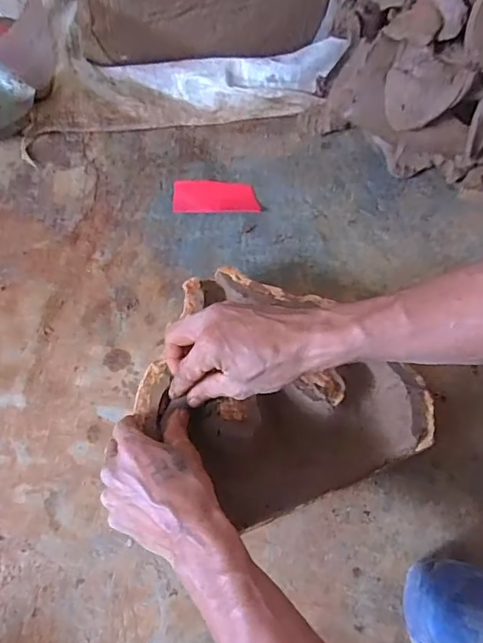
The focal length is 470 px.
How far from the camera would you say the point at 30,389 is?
1.650ft

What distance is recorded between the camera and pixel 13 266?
1.876ft

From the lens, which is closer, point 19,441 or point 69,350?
point 19,441

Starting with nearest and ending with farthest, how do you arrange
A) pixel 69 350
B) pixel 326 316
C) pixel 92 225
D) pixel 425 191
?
1. pixel 326 316
2. pixel 69 350
3. pixel 92 225
4. pixel 425 191

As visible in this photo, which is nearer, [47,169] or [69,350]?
[69,350]

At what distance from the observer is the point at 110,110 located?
27.02 inches

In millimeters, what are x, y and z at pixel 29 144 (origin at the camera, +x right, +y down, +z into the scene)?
(-290, -229, 653)

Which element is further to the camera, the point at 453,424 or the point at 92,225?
the point at 92,225

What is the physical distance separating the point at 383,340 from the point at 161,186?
0.399 meters

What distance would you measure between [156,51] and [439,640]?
0.792m

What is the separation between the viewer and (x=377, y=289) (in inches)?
23.98

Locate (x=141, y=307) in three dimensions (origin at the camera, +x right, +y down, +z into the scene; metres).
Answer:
(-0.123, -0.010, 0.565)

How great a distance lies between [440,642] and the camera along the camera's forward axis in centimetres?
39.9

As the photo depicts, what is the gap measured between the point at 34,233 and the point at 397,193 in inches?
18.57

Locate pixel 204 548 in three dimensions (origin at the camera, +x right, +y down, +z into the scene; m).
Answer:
(-0.028, 0.170, 0.326)

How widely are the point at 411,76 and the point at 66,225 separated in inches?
16.84

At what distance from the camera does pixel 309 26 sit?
0.741m

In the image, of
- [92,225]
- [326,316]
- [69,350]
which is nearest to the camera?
[326,316]

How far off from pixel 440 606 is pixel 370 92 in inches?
21.39

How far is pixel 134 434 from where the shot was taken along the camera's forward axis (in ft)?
1.242

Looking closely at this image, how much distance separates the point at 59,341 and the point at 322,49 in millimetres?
548

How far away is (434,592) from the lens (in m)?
0.412

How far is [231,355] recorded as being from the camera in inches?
15.46
